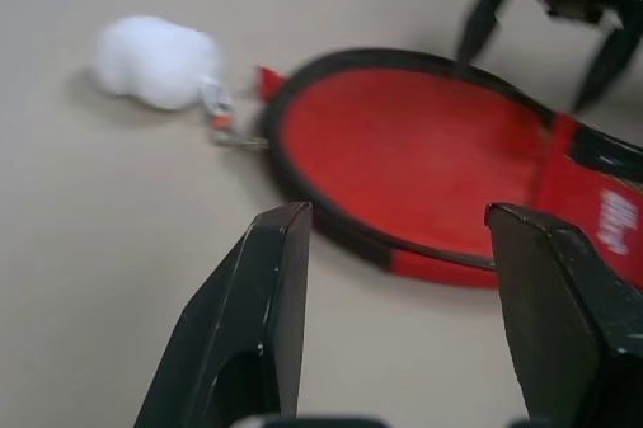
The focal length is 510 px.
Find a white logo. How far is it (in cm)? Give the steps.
Position in the image: (618, 212)
Edges: (600, 221), (635, 224)
Size in the image = √((635 - 600)² + (224 - 221)²) = 35 px
Physical size ≈ 2.0 cm
Depth = focal length × physical size / size in the image = 510 × 2.0 / 35 = 29.1 cm
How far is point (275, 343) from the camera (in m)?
0.062
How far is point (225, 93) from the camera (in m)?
0.295
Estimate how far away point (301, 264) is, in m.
0.088
